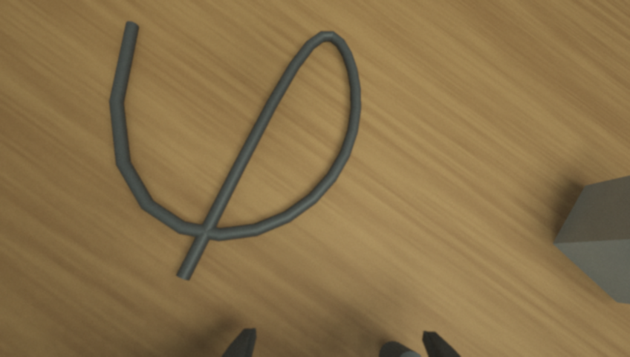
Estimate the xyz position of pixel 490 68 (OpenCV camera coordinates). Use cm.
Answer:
(12.7, -7.9, 22.5)

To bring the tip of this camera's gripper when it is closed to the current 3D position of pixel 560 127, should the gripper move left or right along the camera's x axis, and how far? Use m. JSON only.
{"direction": "right", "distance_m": 0.166}

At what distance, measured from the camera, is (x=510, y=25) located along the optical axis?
0.24m

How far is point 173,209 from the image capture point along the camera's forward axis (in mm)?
160

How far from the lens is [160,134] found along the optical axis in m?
0.17

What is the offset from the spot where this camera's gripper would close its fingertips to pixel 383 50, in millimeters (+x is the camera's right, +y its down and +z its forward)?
(36, -155, 73)

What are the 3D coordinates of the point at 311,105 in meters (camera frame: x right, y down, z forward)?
(-0.002, -0.044, 0.190)

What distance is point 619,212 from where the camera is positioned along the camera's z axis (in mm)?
174

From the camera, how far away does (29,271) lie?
0.14 metres

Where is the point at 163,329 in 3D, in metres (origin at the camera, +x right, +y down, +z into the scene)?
(-0.071, 0.071, 0.146)

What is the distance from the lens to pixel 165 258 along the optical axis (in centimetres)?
15.4

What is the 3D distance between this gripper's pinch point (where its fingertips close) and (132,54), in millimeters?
181

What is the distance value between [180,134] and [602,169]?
283 mm

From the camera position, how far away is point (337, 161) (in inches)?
6.99

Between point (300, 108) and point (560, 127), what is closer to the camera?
point (300, 108)

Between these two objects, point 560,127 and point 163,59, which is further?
point 560,127

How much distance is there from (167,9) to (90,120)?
82mm

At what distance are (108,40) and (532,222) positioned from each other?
0.914 feet

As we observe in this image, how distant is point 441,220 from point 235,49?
0.16 m

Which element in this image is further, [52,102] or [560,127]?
[560,127]

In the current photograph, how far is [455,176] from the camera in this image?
0.645 ft

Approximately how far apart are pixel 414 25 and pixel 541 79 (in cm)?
10.4

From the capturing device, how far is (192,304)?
151 millimetres

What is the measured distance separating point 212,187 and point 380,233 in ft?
0.32
